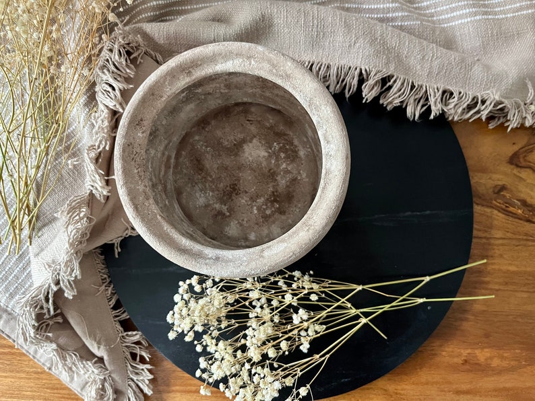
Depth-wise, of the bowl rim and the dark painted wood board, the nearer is the bowl rim.
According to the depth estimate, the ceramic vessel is 613 mm from the camera.
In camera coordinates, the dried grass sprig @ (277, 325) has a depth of 613 mm.
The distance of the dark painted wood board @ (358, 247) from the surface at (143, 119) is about 228 mm.
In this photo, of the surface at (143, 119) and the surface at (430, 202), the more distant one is the surface at (430, 202).
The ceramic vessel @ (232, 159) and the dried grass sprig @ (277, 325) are 155 mm apart.
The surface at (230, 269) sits 519 mm from the camera.
